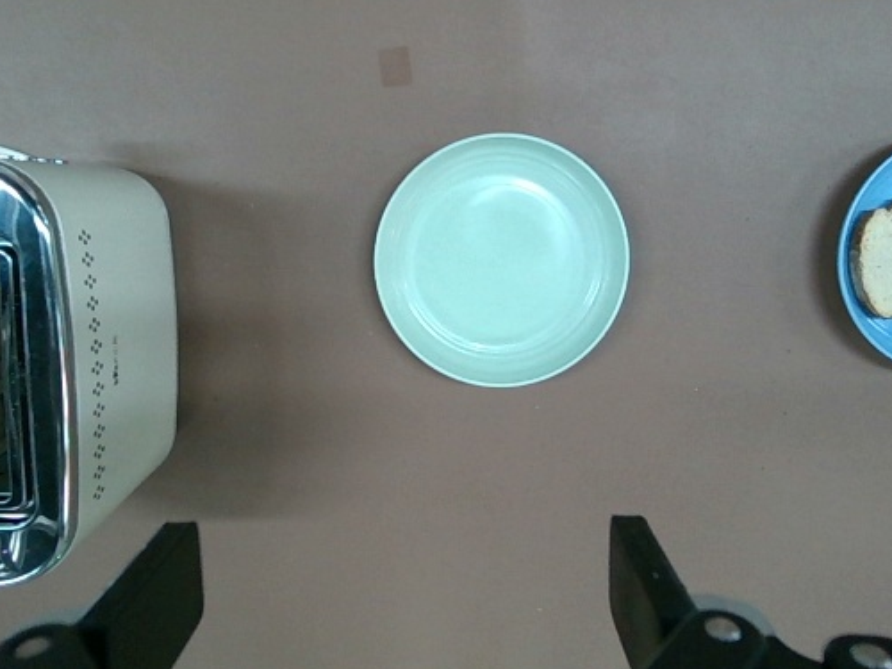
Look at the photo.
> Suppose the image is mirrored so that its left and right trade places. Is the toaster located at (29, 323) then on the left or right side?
right
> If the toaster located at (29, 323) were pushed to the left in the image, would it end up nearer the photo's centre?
no
